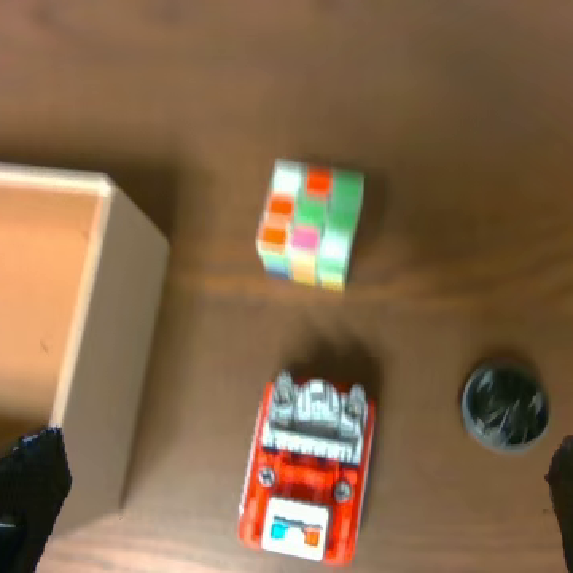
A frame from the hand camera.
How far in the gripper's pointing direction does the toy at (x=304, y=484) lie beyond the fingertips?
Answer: Around 128mm
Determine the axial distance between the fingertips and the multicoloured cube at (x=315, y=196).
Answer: Around 235mm
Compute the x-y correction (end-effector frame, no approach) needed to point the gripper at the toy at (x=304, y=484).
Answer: Right: 1mm / down: 134mm
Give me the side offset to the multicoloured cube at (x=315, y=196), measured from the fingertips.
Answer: Right: 7mm
